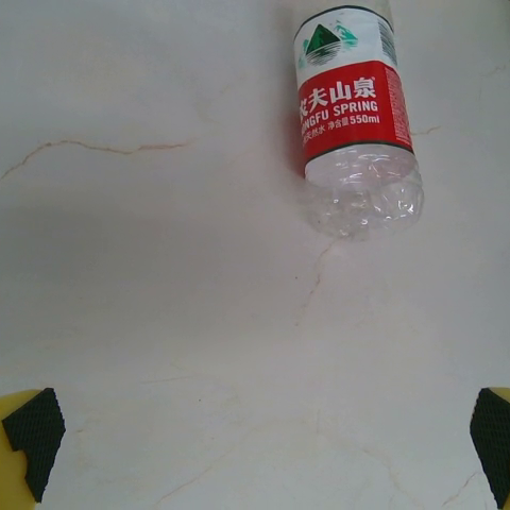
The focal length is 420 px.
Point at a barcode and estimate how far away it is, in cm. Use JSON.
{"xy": [387, 36], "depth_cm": 24.7}
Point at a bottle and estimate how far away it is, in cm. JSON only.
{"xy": [363, 175], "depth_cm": 22.0}
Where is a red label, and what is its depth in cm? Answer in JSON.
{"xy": [352, 103], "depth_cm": 22.5}
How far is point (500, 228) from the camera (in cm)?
34.5
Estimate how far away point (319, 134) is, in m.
0.230
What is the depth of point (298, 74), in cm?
25.7
